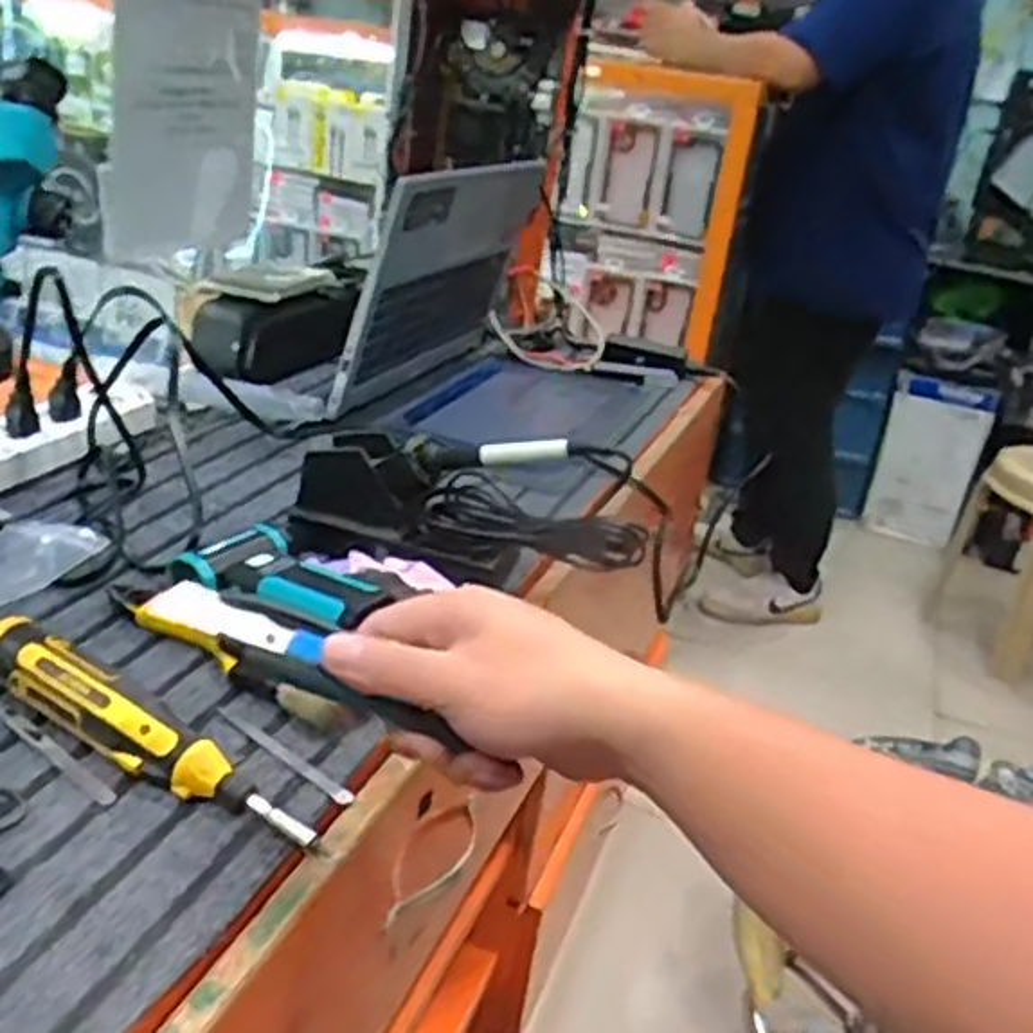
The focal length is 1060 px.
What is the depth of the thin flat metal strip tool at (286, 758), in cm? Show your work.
Edge pixels: (220, 709), (351, 804)
True span across the line of sight: about 8.6 cm
Span in pixels = sqrt((351 - 220)^2 + (804 - 709)^2) = 162 px
Depth = focal length * true span / span in pixels = 1060 * 8.6 / 162 = 56.3 cm
